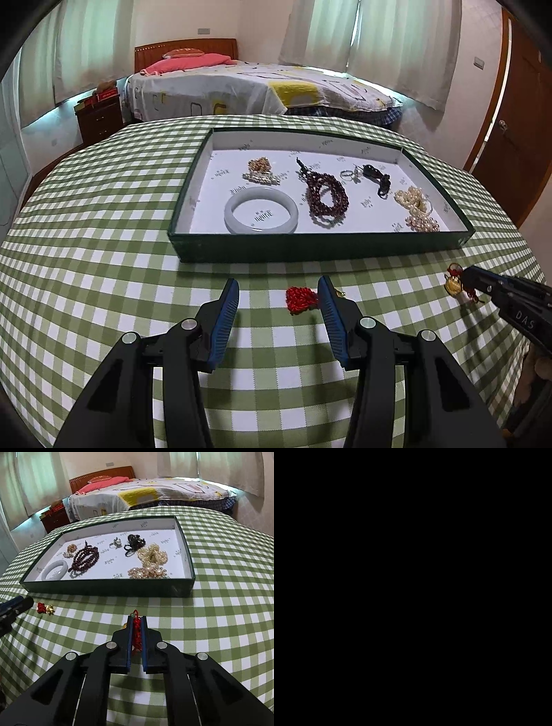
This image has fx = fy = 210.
### How far does the camera sit from the gold charm at (453,284)?
(A) 1.70 m
(B) 0.77 m
(C) 0.35 m
(D) 0.16 m
(D)

### Camera-to-green tray at (309,246) range?
(A) 0.16 m
(B) 0.07 m
(C) 0.10 m
(A)

### Is the bed at (242,86) in excess of 1 m from the lens?
(A) No
(B) Yes
(A)

### If I'm looking through this camera, how far away is the surface at (325,380)?
(A) 0.06 m
(B) 0.11 m
(B)

### So how far is the bed at (242,86) from the surface at (135,98)?
(A) 0.74 m
(B) 2.73 m
(C) 1.42 m
(D) 0.39 m
(C)

### What's the depth to the surface at (293,188)?
(A) 0.52 m
(B) 0.16 m
(C) 0.24 m
(D) 0.35 m
(C)

